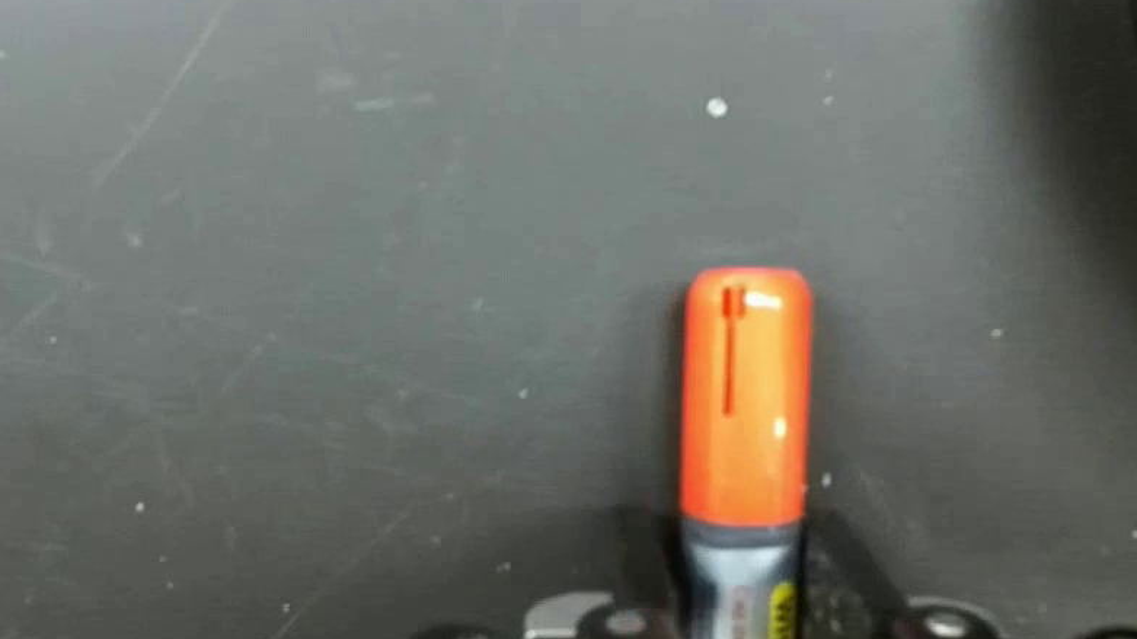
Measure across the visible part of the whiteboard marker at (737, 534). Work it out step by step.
Actual size ≈ 1.7 cm
Opposite edges: (682, 532), (800, 537)
Size in the image = √((800 − 682)² + (537 − 532)²) = 118 px
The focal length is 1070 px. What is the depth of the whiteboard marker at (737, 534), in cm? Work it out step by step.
Depth = focal length × actual size ÷ size in the image = 1070 × 1.7 ÷ 118 = 15.4 cm
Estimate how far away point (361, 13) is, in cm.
15.7
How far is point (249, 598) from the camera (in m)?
0.182
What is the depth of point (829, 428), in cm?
17.0
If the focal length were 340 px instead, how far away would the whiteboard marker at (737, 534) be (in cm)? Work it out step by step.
Depth = focal length × actual size ÷ size in the image = 340 × 1.7 ÷ 118 = 4.9 cm
